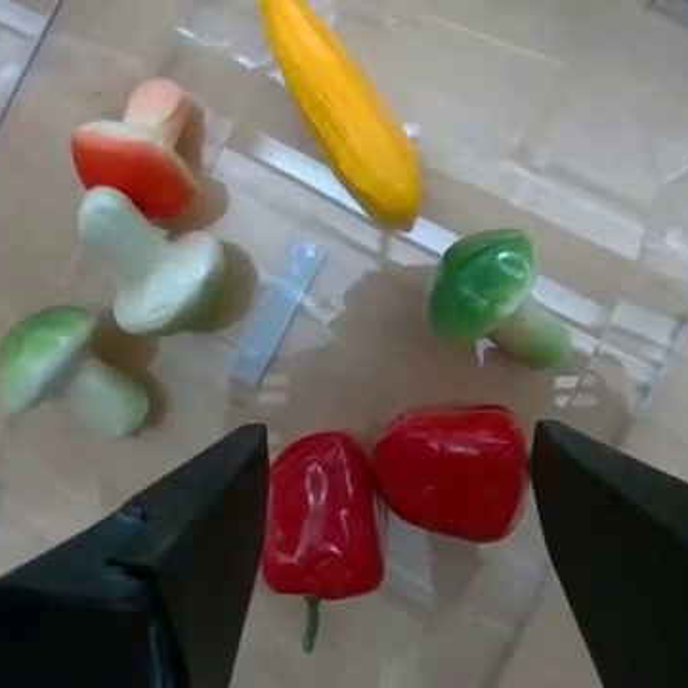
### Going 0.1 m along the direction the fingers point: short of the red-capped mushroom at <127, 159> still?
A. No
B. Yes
A.

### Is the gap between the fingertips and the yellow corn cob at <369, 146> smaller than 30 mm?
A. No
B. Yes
A.

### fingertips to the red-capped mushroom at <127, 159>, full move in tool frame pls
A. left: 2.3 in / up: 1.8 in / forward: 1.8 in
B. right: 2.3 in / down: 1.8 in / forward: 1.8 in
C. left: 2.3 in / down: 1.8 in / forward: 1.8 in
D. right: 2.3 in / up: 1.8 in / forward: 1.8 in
A.

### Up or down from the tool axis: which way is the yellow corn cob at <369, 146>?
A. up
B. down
A.

